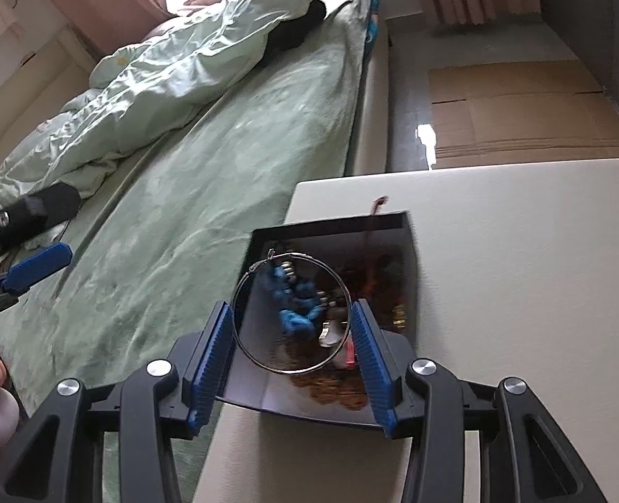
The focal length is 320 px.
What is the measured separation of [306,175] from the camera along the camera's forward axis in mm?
372

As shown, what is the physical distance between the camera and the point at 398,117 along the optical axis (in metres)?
1.005

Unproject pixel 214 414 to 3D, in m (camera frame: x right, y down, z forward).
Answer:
(-0.075, 0.133, 0.226)

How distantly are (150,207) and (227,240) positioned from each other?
0.199m

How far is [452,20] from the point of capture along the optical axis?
1.076m

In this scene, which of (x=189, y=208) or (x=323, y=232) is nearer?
(x=323, y=232)

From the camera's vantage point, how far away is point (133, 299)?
0.333m

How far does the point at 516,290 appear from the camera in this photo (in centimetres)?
17.7

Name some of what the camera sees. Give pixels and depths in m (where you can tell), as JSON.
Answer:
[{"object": "white table", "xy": [548, 269], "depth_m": 0.171}, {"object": "large thin silver hoop", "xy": [238, 310]}]

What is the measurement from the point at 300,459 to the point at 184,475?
11.0 centimetres

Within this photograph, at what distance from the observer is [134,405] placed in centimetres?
6.3

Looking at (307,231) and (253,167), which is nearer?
(307,231)

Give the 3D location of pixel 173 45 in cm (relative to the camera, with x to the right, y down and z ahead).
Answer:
(-47.8, -72.7, 88.4)

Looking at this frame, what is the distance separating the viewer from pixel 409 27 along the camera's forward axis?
126.9 cm

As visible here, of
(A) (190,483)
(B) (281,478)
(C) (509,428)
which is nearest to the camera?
(C) (509,428)

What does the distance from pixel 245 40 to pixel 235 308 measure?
1.858 ft

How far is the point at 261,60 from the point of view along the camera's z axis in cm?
57.7

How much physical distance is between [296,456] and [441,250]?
174mm
